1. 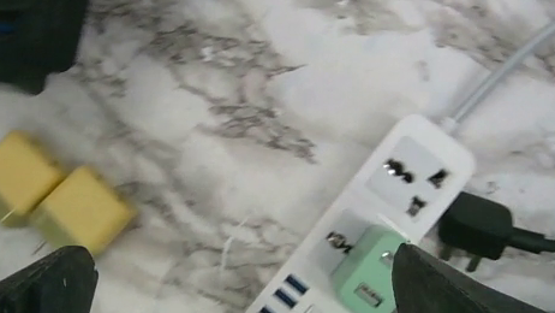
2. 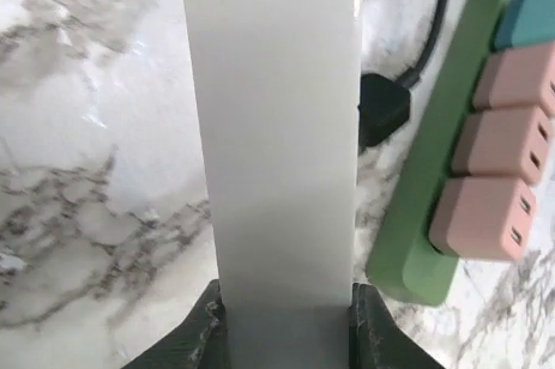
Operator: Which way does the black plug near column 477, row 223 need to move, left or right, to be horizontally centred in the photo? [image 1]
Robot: left
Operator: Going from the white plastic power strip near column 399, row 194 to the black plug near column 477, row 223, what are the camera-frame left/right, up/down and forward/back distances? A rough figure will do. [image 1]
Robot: 4 cm to the right; 1 cm down; 1 cm back
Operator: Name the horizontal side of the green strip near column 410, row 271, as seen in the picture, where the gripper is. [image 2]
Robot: left
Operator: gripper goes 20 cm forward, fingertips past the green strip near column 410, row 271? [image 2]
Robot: yes
